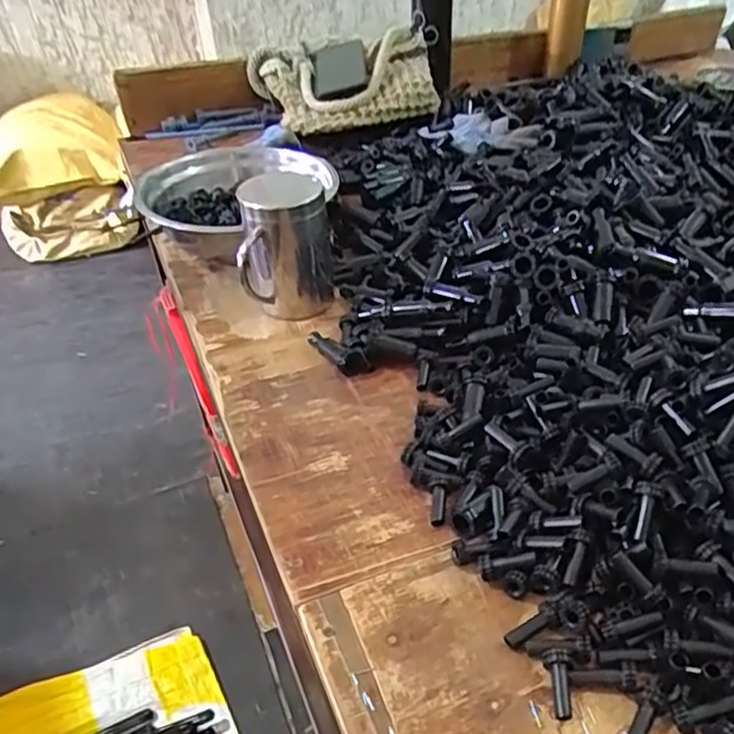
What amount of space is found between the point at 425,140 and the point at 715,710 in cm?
78.7

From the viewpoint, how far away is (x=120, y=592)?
1322 millimetres

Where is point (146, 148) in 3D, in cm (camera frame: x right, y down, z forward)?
(-31.6, -31.1, 106.9)

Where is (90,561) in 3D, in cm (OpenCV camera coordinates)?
(-55.3, 39.6, 139.0)

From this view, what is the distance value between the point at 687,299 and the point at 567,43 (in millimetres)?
819

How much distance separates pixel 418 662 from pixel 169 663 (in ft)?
3.000

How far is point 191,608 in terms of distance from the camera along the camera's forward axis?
1295 mm

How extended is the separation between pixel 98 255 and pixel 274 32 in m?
0.961

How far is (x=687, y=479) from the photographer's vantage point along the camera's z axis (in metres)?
0.425

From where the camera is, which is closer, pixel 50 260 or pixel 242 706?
pixel 242 706

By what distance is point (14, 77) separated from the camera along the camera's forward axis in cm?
244.2

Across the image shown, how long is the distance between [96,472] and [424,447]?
123.9cm

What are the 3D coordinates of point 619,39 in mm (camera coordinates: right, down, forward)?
(448, -570, 1243)

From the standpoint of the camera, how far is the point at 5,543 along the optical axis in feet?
4.687

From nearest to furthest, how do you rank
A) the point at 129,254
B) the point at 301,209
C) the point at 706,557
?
the point at 706,557
the point at 301,209
the point at 129,254

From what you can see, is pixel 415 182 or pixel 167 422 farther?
pixel 167 422

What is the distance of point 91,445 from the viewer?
163.4 cm

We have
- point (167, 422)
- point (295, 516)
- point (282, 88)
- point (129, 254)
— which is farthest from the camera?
point (129, 254)

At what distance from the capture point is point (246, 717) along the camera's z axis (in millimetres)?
1083

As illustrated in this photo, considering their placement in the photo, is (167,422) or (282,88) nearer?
(282,88)

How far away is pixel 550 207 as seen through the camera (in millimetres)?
726

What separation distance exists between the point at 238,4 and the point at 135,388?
1586 millimetres

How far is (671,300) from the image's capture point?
55.7cm
